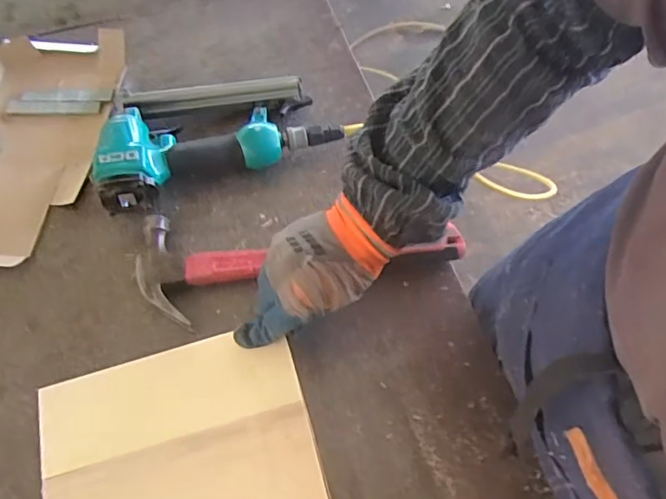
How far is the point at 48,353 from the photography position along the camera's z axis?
0.553m

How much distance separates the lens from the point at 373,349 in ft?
1.839

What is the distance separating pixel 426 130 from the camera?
41.6 centimetres

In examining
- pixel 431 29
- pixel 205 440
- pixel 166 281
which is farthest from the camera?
pixel 431 29

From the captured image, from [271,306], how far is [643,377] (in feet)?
0.978

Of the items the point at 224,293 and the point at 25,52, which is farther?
the point at 25,52

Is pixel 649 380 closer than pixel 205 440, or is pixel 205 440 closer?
pixel 649 380

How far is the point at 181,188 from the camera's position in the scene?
2.064 feet

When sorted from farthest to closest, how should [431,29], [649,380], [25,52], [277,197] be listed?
1. [431,29]
2. [25,52]
3. [277,197]
4. [649,380]

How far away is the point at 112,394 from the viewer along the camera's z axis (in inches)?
20.10

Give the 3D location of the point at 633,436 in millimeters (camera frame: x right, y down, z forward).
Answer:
(166, 103, 313)

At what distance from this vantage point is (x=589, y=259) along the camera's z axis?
386mm

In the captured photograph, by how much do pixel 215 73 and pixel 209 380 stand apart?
1.310 feet

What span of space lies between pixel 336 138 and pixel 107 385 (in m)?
0.351

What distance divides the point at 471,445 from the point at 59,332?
0.412 m

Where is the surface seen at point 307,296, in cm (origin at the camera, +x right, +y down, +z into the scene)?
(-2.1, 3.9, 46.4)

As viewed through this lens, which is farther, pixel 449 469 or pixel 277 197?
pixel 277 197

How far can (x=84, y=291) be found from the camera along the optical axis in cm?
58.4

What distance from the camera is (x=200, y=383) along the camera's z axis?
511 mm

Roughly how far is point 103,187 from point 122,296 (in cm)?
11.2

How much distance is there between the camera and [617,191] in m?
0.421

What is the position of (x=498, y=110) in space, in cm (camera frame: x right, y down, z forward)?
(11.5, -9.7, 39.3)

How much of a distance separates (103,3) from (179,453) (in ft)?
1.954
